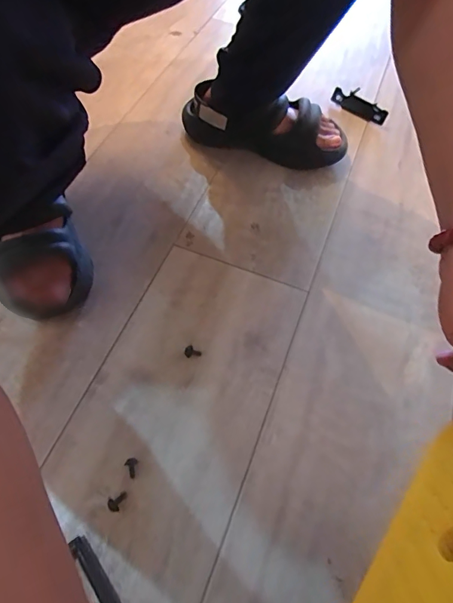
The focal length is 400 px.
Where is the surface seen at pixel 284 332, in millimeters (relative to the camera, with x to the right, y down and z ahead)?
(75, 39, 516)

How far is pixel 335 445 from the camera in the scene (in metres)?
0.446

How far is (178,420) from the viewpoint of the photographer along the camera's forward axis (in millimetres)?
452

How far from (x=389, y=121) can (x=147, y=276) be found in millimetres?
535

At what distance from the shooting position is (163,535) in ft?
1.300

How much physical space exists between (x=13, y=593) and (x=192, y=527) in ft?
0.797

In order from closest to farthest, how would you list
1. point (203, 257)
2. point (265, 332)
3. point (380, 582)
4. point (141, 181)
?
point (380, 582) < point (265, 332) < point (203, 257) < point (141, 181)

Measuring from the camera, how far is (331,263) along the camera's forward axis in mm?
572

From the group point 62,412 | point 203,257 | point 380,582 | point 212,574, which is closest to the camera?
point 380,582

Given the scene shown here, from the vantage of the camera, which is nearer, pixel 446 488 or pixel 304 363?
pixel 446 488

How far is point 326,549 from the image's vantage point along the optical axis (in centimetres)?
39.6

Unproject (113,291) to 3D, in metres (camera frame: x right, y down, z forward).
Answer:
(-0.149, -0.013, 0.533)

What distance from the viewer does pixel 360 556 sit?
39.3cm

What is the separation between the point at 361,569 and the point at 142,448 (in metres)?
0.247

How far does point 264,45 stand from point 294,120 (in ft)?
0.448

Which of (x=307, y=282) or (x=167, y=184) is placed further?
(x=167, y=184)

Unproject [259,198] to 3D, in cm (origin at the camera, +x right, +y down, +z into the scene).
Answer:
(5.2, -16.2, 63.2)

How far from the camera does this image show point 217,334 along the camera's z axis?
509 mm

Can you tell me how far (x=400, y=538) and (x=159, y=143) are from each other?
0.644 metres

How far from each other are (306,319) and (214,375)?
143 millimetres

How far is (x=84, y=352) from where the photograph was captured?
49.2 cm

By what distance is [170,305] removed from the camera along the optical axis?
0.528m
